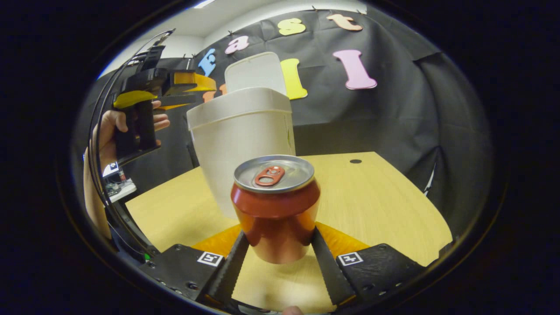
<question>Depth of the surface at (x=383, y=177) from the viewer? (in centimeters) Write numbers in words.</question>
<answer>Thirty-six centimetres.</answer>
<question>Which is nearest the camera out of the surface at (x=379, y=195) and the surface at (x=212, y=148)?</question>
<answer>The surface at (x=212, y=148).</answer>
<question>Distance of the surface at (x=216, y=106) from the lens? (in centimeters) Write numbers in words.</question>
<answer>Twenty-one centimetres.</answer>
